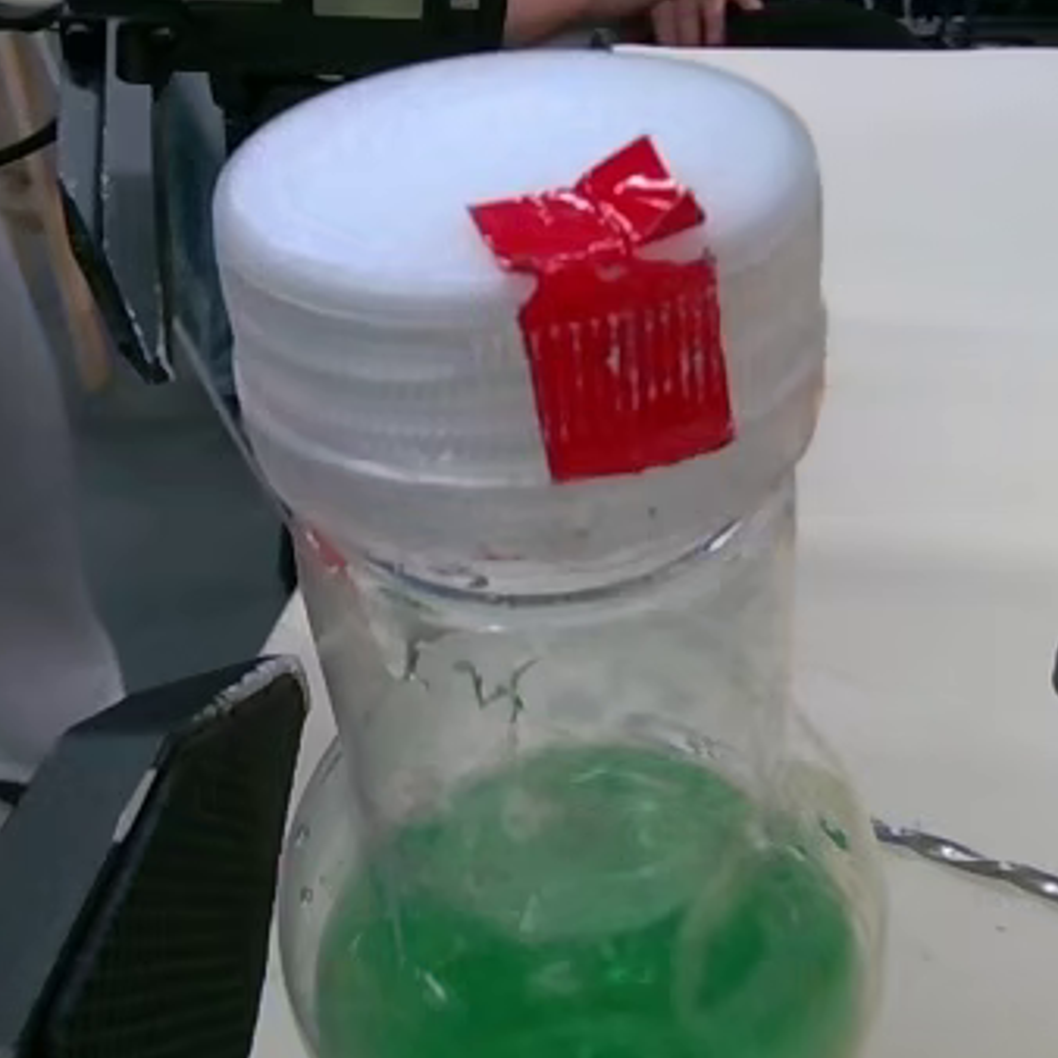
Toward the cap at [386, 367], the liquid must move in the image in this vertical direction: up.
Moving the liquid over to the cap at [386, 367] requires a horizontal shift in the frame to the left.
the cap at [386, 367] is the destination; in depth from the camera, the liquid goes closer
